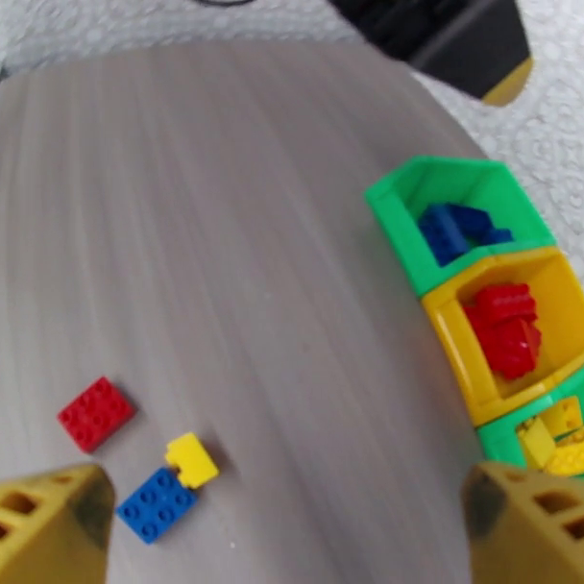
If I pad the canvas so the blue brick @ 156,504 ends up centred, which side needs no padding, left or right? right
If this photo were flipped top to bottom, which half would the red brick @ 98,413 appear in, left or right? left
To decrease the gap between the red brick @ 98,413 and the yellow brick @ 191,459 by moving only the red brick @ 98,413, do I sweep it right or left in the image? right
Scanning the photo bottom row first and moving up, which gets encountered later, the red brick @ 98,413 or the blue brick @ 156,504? the red brick
